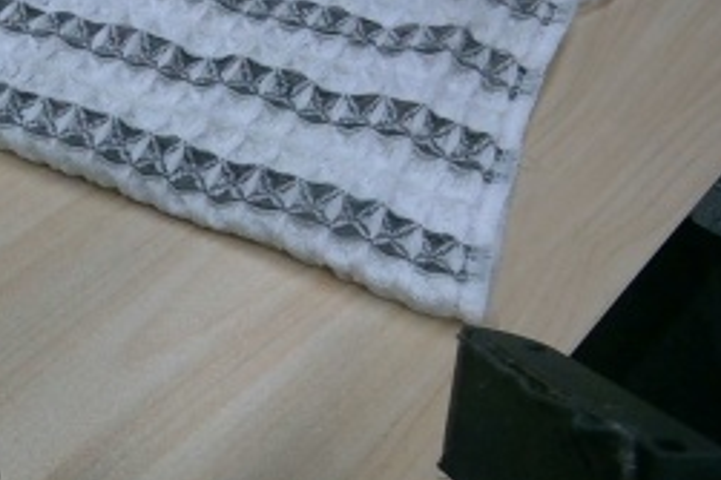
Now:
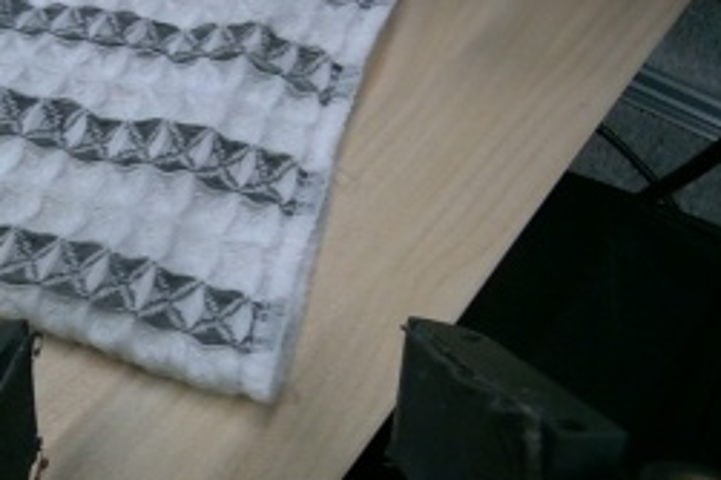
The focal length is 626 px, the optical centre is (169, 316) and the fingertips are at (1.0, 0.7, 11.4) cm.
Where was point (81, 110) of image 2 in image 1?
[308, 81]
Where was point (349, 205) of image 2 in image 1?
[531, 183]
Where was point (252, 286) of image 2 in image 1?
[461, 232]
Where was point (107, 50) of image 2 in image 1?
[324, 37]
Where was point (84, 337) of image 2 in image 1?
[322, 258]
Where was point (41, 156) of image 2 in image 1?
[274, 114]
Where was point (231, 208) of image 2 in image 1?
[440, 171]
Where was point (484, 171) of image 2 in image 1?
[648, 167]
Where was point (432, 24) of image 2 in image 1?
[596, 44]
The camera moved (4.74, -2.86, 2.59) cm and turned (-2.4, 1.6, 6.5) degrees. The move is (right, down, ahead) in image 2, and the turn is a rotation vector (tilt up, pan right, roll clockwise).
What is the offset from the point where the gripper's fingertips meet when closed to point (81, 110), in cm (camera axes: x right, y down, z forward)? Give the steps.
Match in image 1: (308, 81)
Lens distortion: small
Without the rotation = (308, 81) rotated by (2.4, -1.6, -6.5) degrees = (263, 38)
Shift in x = 263 - 81 = 182 px
Pixels from centre = 263 - 169 = 94 px
Depth = (focal length · move right - pixels from centre · move ahead) / shift = (626 · 4.74 - 94 · 2.59) / 182 = (2967.24 - 243.46) / 182 = 2723.78 / 182 = 15.0 cm
Right of the camera = (x - centre x) · depth / focal length = (81 - 169) · 15.0 / 626 = -2.1 cm
Down from the camera = (y - centre y) · depth / focal length = (110 - 316) · 15.0 / 626 = -4.9 cm
Offset = (right, down, depth) - fingertips = (-2.1, -4.9, 15.0) - (1.0, 0.7, 11.4) = (-3.1, -5.6, 3.6) cm
Would closing now pinch that exact spot? no
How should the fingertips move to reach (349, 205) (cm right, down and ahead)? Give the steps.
Match in image 1: (531, 183)
Lens distortion: small
Without the rotation = (531, 183) rotated by (2.4, -1.6, -6.5) degrees = (493, 118)
Shift in x = 493 - 349 = 144 px
Pixels from centre = 493 - 169 = 324 px
Depth = (focal length · move right - pixels from centre · move ahead) / shift = (626 · 4.74 - 324 · 2.59) / 144 = (2967.24 - 839.16) / 144 = 2128.08 / 144 = 14.8 cm
Right of the camera = (x - centre x) · depth / focal length = (349 - 169) · 14.8 / 626 = 4.3 cm
Down from the camera = (y - centre y) · depth / focal length = (205 - 316) · 14.8 / 626 = -2.6 cm
Offset = (right, down, depth) - fingertips = (4.3, -2.6, 14.8) - (1.0, 0.7, 11.4) = (3.3, -3.3, 3.4) cm
Would closing now pinch that exact spot? no
